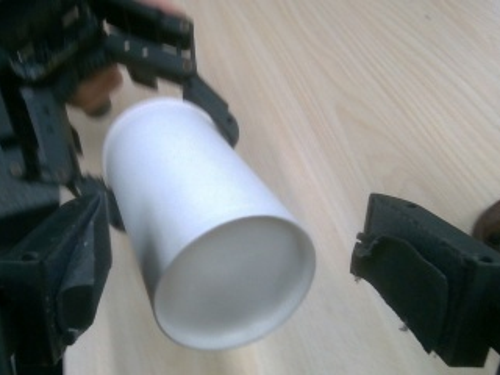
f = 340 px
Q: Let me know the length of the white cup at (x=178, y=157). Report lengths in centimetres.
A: I make the white cup at (x=178, y=157) about 11.1 cm.
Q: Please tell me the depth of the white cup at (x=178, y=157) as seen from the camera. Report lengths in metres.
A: The camera is 0.132 m from the white cup at (x=178, y=157).
